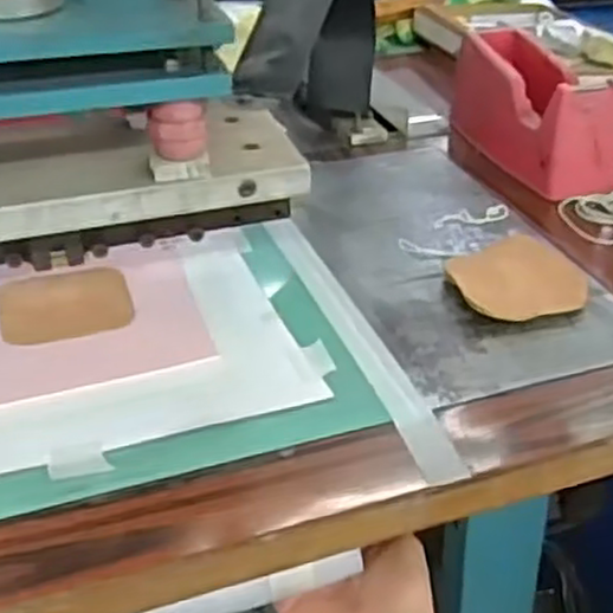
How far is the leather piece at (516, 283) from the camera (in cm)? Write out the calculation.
Opposite edges: (460, 294), (582, 269)
Real size ≈ 8.6 cm
Apparent size = sqrt((582 - 460)^2 + (294 - 269)^2) = 125 px
Focal length ≈ 880 px
Depth = focal length * real size / apparent size = 880 * 8.6 / 125 = 60.5 cm
